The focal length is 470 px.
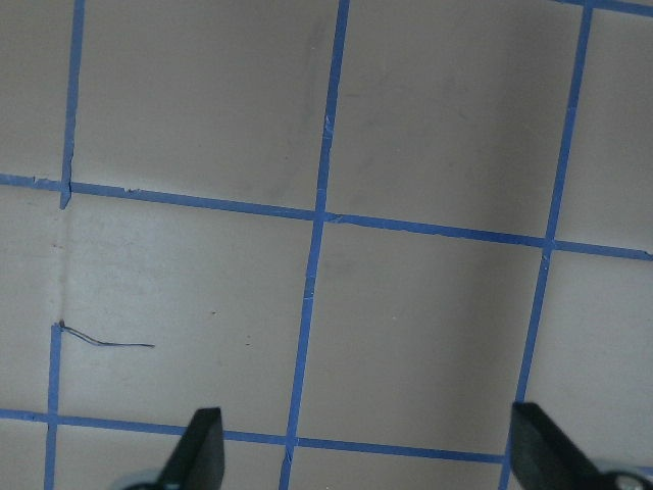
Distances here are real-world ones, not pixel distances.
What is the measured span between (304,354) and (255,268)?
10.3 centimetres

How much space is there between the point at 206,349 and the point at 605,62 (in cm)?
49.6

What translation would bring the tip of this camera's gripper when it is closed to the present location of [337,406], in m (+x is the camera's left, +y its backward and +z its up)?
(0.003, -0.343, -0.114)

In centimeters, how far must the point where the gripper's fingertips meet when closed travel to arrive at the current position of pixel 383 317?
33.7

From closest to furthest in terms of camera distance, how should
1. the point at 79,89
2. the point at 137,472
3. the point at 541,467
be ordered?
the point at 541,467
the point at 79,89
the point at 137,472

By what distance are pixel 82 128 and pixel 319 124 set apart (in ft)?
0.748

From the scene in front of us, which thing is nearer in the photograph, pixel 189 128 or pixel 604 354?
pixel 189 128

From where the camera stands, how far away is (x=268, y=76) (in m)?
0.457

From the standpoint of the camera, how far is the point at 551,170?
1.583ft

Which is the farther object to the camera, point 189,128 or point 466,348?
point 466,348

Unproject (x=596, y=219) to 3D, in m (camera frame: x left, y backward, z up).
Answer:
(-0.278, -0.491, 0.026)

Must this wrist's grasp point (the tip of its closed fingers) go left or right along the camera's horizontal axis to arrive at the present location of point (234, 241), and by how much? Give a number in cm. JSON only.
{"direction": "left", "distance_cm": 10.6}

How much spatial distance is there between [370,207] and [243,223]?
0.129m

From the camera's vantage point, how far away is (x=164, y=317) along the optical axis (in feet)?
1.581

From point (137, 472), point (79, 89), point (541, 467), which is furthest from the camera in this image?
point (137, 472)

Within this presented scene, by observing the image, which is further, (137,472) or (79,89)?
(137,472)

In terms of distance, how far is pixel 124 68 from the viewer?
449 mm

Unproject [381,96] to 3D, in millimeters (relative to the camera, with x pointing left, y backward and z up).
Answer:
(-51, -465, 145)

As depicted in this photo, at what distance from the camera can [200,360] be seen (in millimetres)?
490

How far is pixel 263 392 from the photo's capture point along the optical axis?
497mm

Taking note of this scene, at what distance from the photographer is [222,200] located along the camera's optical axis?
47.0 centimetres

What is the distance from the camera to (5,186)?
45.7cm

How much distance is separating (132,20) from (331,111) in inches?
8.04

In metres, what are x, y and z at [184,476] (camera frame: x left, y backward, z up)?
(0.034, -0.110, -0.054)

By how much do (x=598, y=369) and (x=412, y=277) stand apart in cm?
23.0

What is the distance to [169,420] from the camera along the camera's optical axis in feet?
1.628

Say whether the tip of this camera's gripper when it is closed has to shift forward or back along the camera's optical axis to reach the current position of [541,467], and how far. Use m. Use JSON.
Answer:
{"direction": "back", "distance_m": 0.037}
